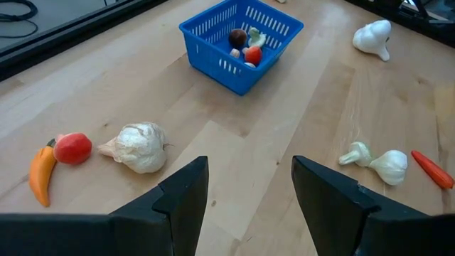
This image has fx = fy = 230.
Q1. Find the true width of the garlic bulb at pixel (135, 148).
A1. around 1.8 inches

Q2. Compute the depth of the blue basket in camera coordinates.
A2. around 14.4 inches

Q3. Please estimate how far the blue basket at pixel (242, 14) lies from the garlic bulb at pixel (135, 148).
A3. around 11.3 inches

